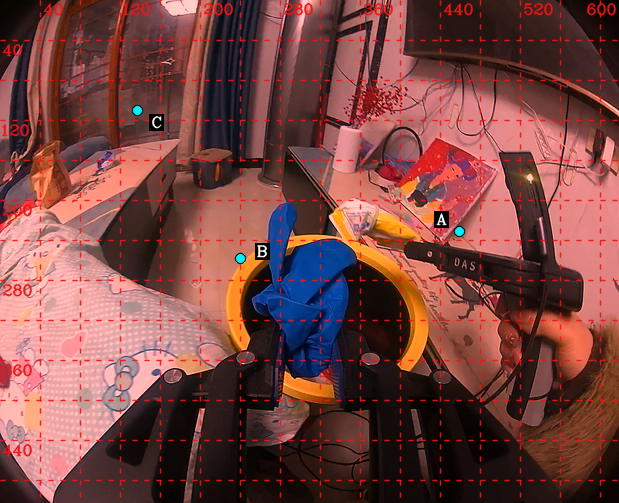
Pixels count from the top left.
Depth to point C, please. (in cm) 151.5 centimeters
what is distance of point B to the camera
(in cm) 110.5 centimeters
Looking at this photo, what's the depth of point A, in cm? 70.1 centimeters
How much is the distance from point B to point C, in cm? 196.4 centimeters
